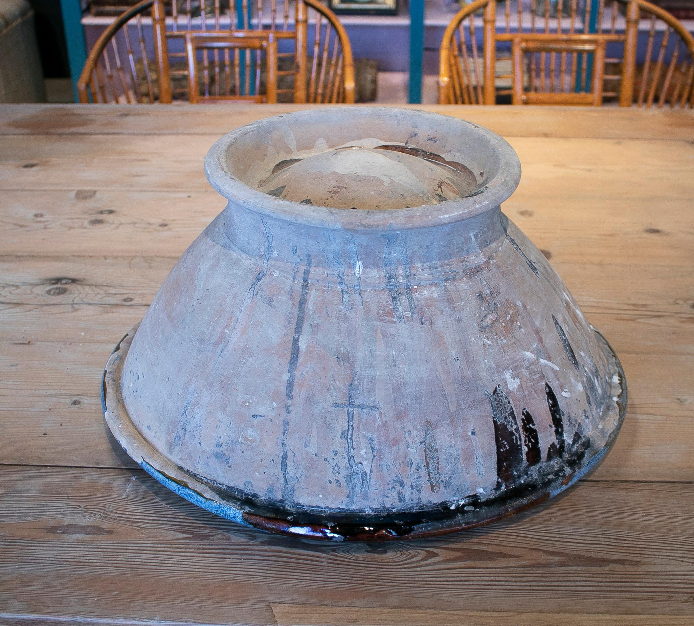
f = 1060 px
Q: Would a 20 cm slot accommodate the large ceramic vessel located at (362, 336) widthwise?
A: No
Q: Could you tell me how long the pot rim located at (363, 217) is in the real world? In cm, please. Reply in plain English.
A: Roughly 26.9 cm at its longest.
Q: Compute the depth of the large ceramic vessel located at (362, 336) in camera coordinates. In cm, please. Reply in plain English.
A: Its depth is about 90.8 cm.
